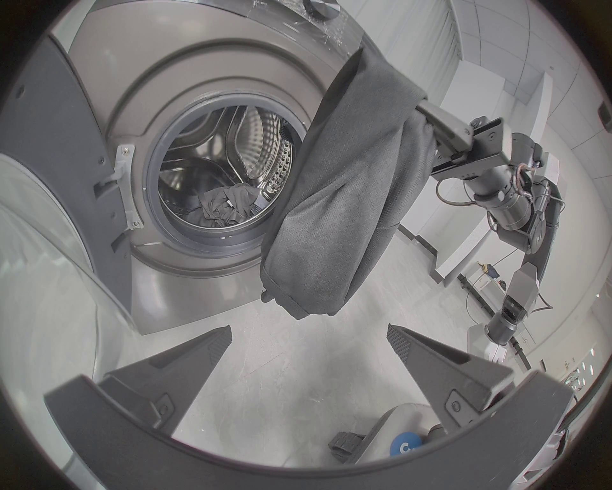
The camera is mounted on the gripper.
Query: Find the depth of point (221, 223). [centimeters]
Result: 44.8 centimeters
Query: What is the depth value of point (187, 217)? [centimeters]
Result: 39.6 centimeters
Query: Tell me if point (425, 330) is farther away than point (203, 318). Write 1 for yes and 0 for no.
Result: 1
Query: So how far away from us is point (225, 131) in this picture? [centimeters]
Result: 40.4 centimeters
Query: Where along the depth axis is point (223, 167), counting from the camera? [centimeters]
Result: 48.7 centimeters
